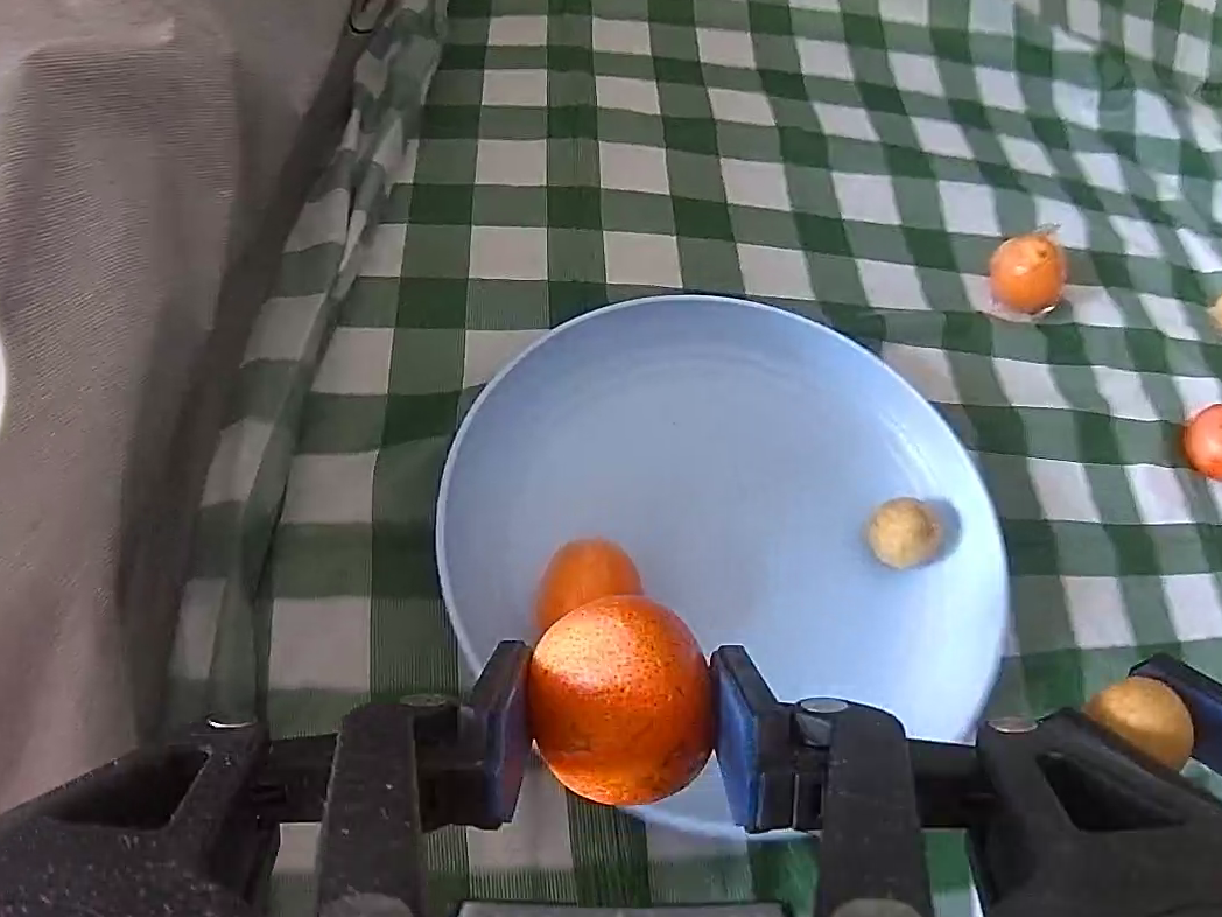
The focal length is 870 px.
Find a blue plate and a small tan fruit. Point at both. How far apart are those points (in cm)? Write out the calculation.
Blue plate: at (732, 441), depth: about 31.3 cm
Small tan fruit: at (907, 531), depth: about 28.8 cm
Gap across the image: about 6.6 cm
Depth gap = 31.3 - 28.8 = 2.5 cm
Total distance = sqrt(gap across the image^2 + depth gap^2) = sqrt(6.6^2 + 2.5^2) = 7.1 cm
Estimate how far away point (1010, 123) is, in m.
0.467
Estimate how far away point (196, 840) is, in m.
0.066
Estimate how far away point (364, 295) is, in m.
0.329
